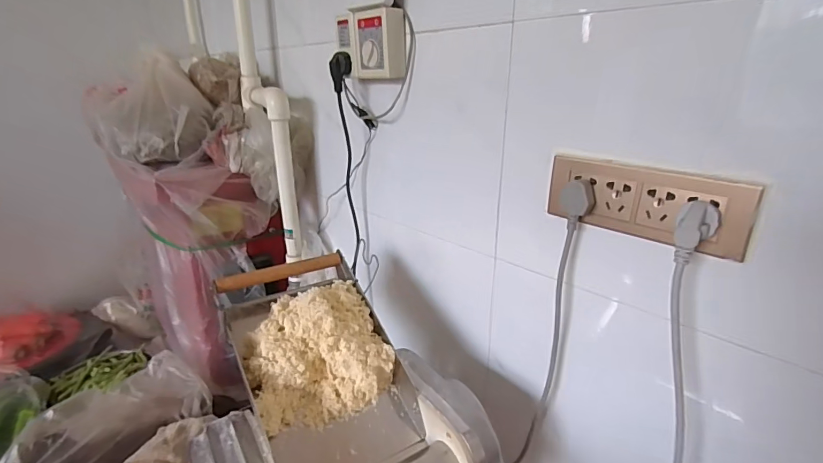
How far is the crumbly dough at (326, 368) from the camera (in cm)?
55.9
